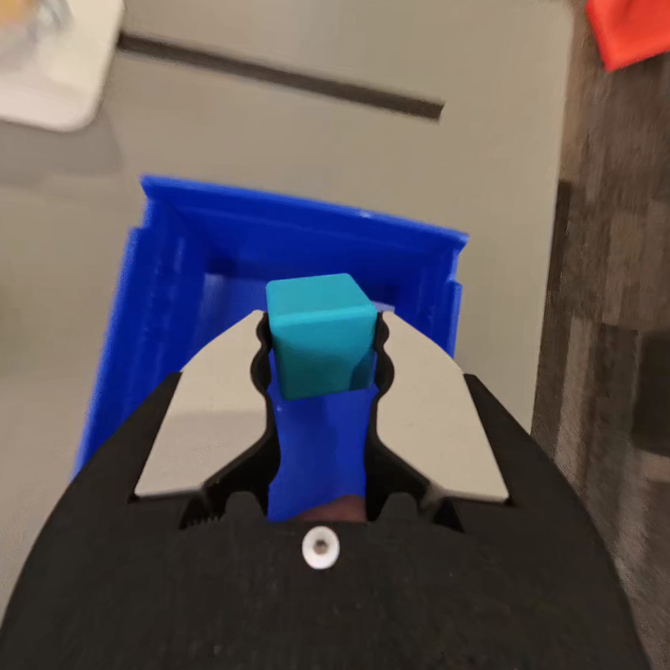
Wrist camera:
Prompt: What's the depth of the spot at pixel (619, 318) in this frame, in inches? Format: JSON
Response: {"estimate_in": 43.9}

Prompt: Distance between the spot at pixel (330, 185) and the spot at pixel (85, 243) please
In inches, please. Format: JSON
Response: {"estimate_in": 9.4}

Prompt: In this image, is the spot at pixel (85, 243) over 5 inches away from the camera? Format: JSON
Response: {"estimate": true}

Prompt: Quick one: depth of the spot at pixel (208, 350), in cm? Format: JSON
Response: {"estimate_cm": 9.9}

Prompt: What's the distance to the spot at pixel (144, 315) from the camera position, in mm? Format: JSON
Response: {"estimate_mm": 199}

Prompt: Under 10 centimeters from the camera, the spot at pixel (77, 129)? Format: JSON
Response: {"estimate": false}

